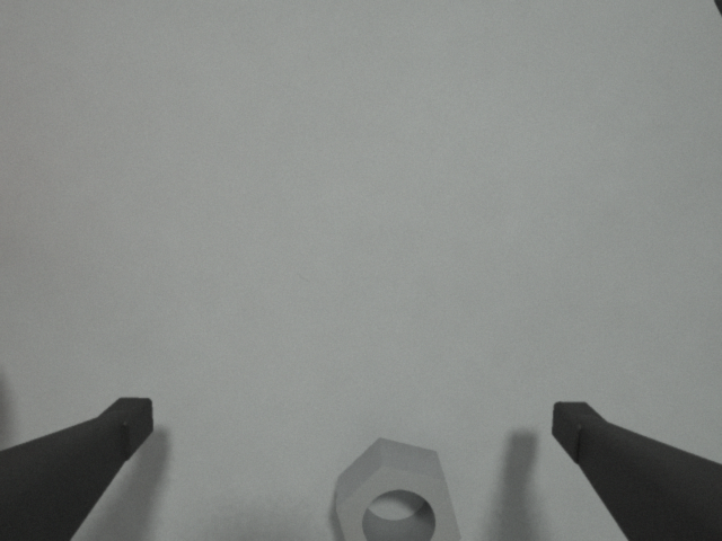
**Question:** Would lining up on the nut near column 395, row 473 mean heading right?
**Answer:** Yes

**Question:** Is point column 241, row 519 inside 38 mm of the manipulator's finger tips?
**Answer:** No

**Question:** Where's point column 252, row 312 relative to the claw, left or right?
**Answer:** Left

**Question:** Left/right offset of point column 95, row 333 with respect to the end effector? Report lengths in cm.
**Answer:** 8 cm to the left

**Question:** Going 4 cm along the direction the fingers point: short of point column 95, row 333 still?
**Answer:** No

